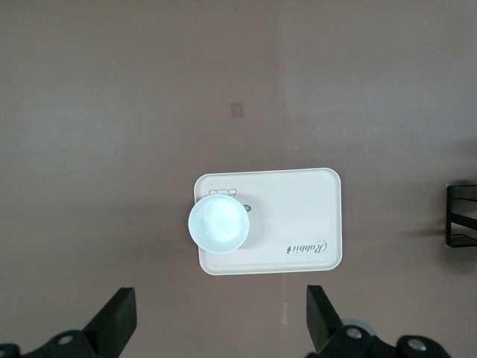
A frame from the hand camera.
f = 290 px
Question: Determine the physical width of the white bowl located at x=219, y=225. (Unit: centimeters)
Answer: 12 centimeters.

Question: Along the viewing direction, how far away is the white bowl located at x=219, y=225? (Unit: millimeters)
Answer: 605 millimeters.

